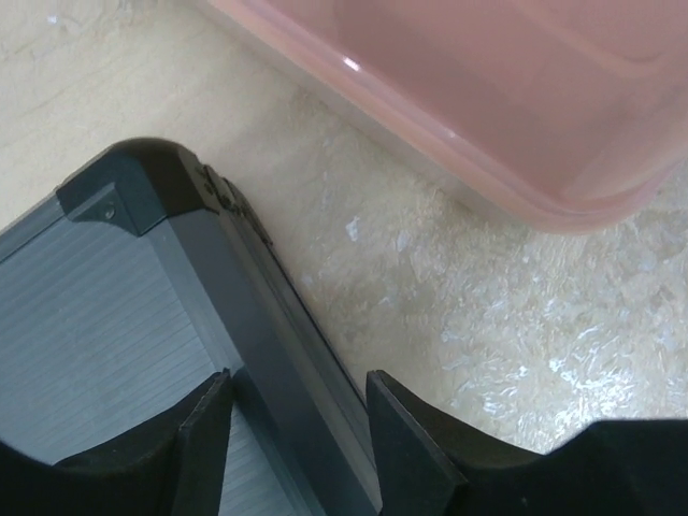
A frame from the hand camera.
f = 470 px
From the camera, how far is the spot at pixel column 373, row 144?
About 10.3 inches from the camera.
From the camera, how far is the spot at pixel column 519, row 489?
About 1.9 inches from the camera.
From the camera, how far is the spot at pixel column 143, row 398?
About 6.0 inches from the camera.
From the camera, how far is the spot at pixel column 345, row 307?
About 10.1 inches from the camera.
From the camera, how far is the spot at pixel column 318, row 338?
About 9.3 inches from the camera.
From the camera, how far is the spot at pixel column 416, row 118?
About 5.5 inches from the camera.
